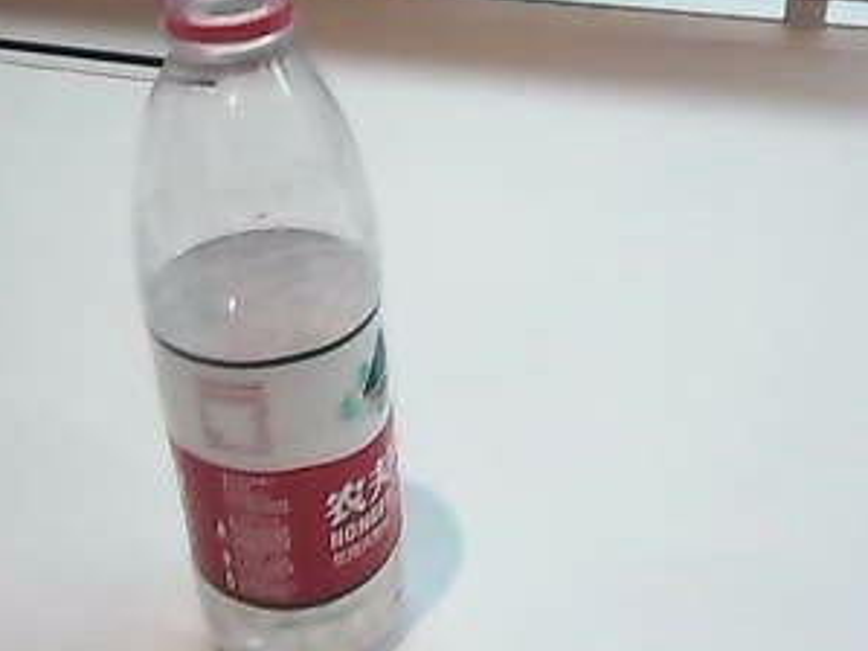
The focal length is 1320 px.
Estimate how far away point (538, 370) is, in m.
0.524
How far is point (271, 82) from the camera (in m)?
0.311
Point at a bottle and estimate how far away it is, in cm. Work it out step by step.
Position in the image: (254, 213)
Endpoints: (145, 316), (379, 293)
Size in pixels = sqrt((379 - 145)^2 + (316 - 293)^2) = 235 px
Actual size: about 6.1 cm
Distance = focal length * actual size / size in pixels = 1320 * 6.1 / 235 = 34.3 cm
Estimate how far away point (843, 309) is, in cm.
54.7
